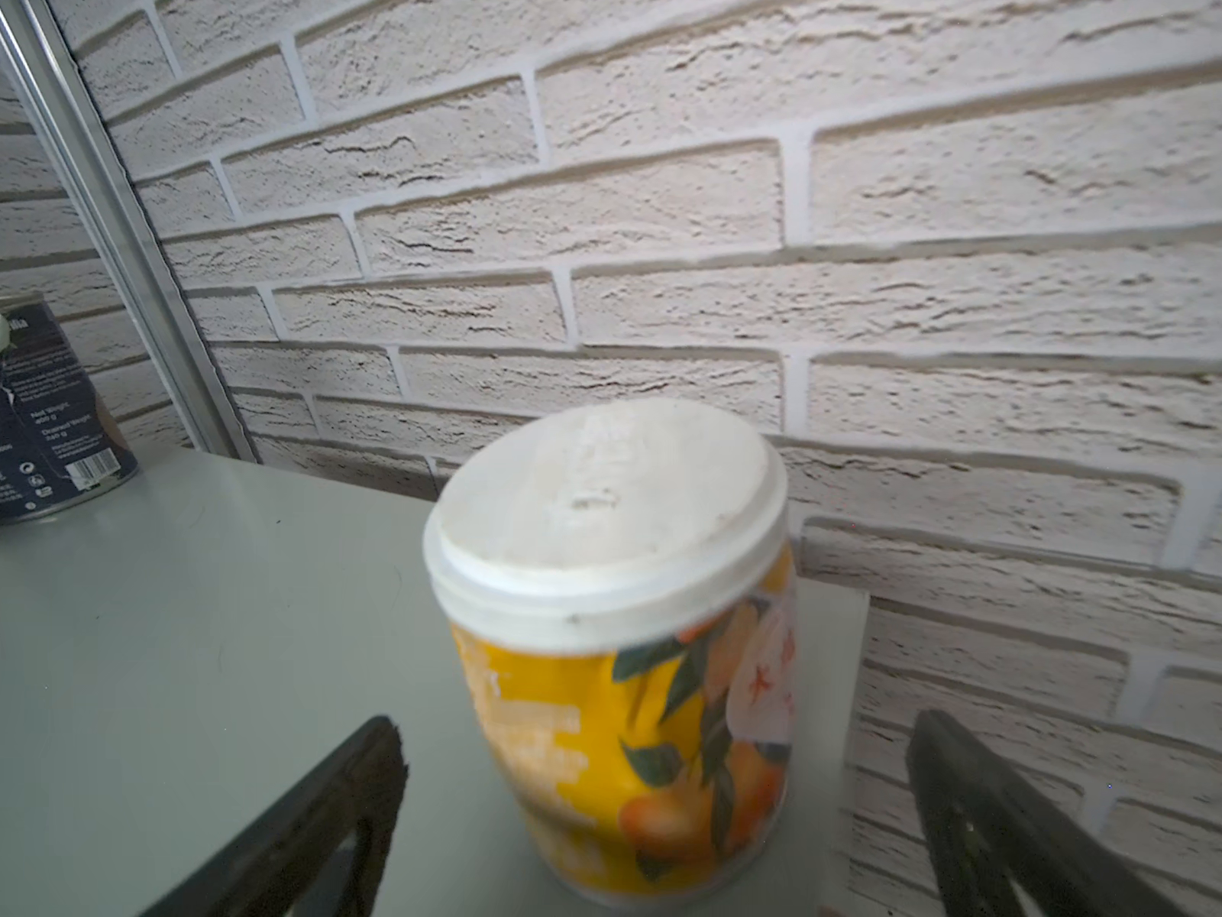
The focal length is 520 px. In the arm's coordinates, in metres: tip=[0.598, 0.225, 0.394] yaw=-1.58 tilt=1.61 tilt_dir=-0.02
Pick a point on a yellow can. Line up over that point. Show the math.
Yellow can: at (610, 552)
Where the gripper would land: (647, 741)
Error right in the image: about 0.000 m
Error up in the image: about -0.005 m (as if seen from straight overhead; perspective puts the point's pixel above the landing spot)
Image right, in the arm's axes = (cos(yaw), sin(yaw)) = (cos(-1.58), sin(-1.58)) = (-0.009, -1.000)
Image up, in the arm's axes = (-sin(yaw), cos(yaw)) = (1.000, -0.009)
Move = error right * image right + error up * image up = 0.000 * (-0.009, -1.000) + (-0.005) * (1.000, -0.009) = (-0.005, 0.000) m
Goal = tip + move = (0.598, 0.225) + (-0.005, 0.000) = (0.593, 0.225) m
Length of the move = sqrt((-0.005)^2 + 0.000^2) = 0.005 m
Lined up already (within 0.02 m)? 0.005 < 0.02, so yes
